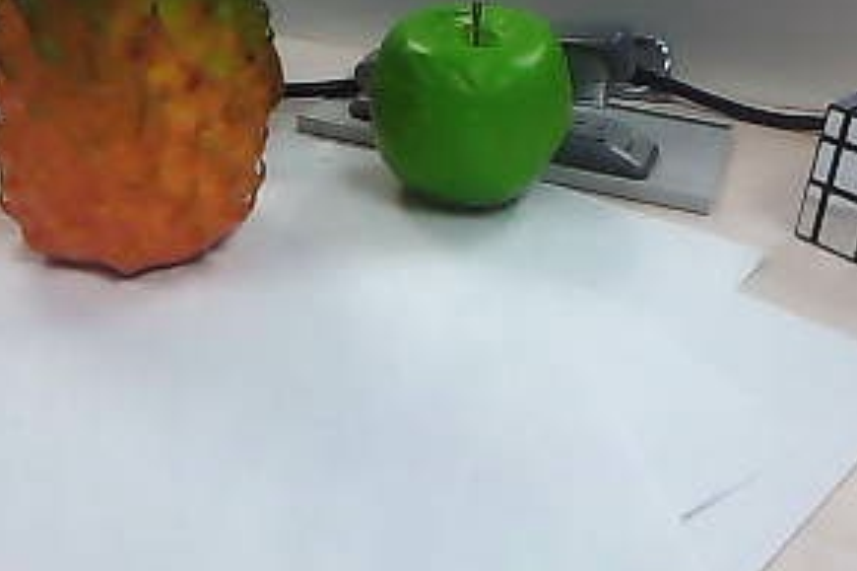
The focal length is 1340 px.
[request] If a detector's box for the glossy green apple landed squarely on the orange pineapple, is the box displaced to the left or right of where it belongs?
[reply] left
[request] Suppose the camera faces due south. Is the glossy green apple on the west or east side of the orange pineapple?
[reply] west
